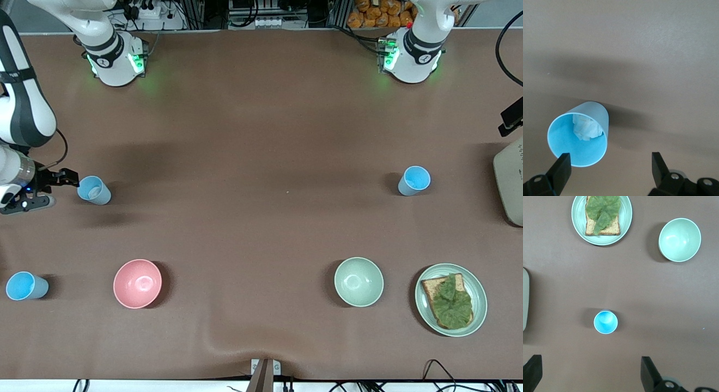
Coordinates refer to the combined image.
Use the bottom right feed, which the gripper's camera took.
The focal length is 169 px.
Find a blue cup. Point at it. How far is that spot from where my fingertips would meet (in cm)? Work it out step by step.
Where the fingertips would meet: pixel (591, 365), depth ≈ 16.4 cm
Blue cup: pixel (606, 321), depth ≈ 62.4 cm
Forward = object depth − fingertip depth = 62.4 − 16.4 = 46.0 cm
Right of the fingertips ≈ 2.4 cm
Down from the fingertips ≈ 1.2 cm
Total distance = √(forward² + right² + down²) = √(46.0² + 2.4² + 1.2²) = 46.1 cm
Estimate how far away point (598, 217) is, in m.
0.547
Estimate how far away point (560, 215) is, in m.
0.570
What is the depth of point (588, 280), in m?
0.607
